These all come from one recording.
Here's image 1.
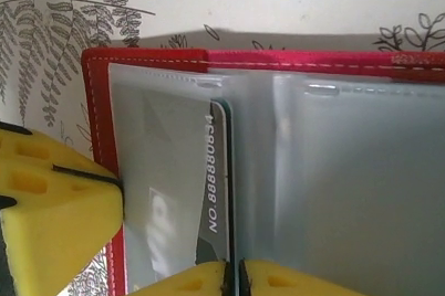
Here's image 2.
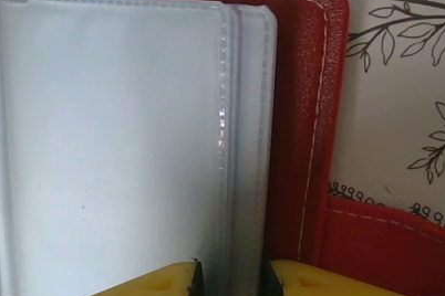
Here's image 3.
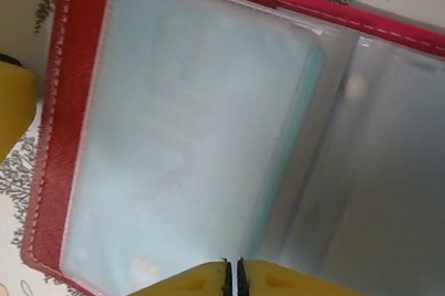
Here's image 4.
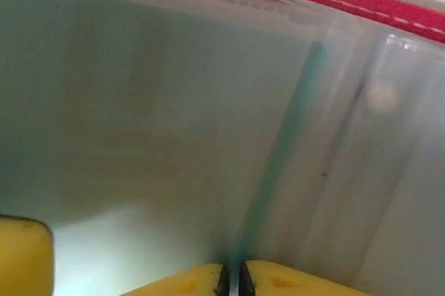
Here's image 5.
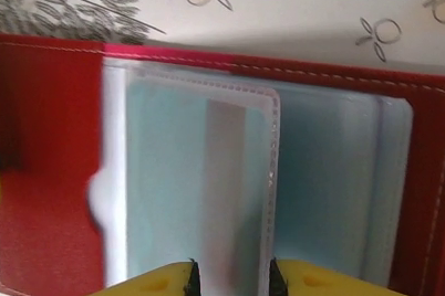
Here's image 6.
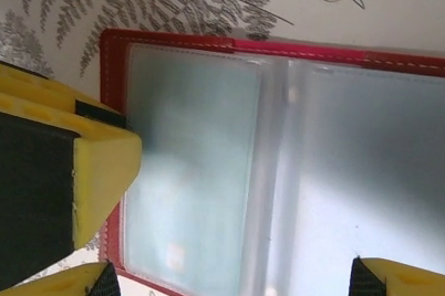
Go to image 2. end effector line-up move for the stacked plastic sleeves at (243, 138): Right by 0.1 inches, up by 1.2 inches
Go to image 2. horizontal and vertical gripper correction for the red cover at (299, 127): Right by 0.5 inches, up by 1.3 inches
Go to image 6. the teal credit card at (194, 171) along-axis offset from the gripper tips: 2.6 inches
